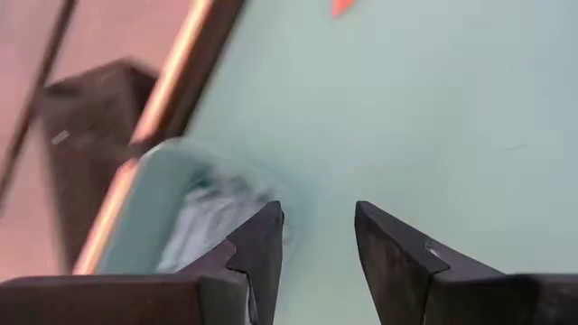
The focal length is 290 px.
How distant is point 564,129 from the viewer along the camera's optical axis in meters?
0.160

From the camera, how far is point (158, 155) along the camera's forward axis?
181 millimetres

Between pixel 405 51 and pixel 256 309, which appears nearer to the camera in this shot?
pixel 256 309

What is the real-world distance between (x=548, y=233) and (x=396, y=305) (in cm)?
14.2

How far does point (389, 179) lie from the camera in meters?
0.179

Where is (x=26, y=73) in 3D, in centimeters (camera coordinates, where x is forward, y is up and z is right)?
(124.8, 39.9, -114.1)

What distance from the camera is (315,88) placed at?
0.639ft

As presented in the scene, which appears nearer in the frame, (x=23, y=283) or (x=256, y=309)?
(x=23, y=283)

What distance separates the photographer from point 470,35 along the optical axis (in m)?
0.175

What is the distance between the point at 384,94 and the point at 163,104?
0.152 metres

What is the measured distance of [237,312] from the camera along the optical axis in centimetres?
5.1

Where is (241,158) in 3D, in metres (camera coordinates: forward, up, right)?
(0.208, 0.006, -0.035)

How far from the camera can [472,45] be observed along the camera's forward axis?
0.174 m

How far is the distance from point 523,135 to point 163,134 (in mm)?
232

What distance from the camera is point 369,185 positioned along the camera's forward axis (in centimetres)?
18.2

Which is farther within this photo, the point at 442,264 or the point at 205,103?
the point at 205,103

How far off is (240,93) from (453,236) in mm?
165
